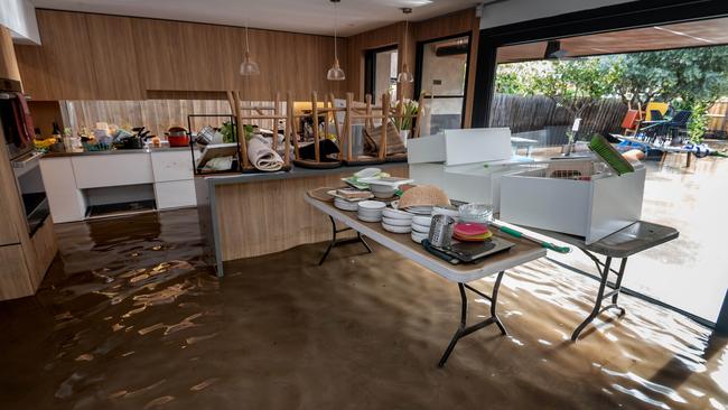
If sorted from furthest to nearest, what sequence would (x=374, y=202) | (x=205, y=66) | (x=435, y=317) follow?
(x=205, y=66) → (x=435, y=317) → (x=374, y=202)

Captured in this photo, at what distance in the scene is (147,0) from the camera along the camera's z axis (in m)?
3.75

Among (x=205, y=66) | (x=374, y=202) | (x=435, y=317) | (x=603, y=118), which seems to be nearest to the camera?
(x=374, y=202)

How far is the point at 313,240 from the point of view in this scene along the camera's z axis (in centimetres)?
363

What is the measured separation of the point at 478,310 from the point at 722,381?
4.11ft

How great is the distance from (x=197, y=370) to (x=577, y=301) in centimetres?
254

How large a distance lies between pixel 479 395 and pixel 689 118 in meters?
2.32

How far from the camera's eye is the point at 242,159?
2750 mm

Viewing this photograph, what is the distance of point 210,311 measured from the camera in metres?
2.46

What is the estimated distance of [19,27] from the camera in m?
3.51

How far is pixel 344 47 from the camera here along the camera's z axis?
592 cm

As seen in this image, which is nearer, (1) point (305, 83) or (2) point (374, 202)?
(2) point (374, 202)

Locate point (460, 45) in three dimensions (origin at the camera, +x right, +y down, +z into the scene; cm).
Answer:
(112, -184, 419)

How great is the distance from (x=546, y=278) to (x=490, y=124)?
5.66ft

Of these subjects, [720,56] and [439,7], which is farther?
[439,7]

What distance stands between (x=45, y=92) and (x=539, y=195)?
17.9ft

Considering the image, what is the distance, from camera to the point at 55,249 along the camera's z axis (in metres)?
3.38

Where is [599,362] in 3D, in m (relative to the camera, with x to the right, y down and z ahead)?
(1.31, 0.87, 2.02)

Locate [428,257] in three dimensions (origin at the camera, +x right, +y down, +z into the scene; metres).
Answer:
(0.26, 0.21, 1.47)

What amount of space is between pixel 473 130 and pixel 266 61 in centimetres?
408

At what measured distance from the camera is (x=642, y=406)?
1.72 metres

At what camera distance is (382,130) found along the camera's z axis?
289 centimetres

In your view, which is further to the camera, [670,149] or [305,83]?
[305,83]
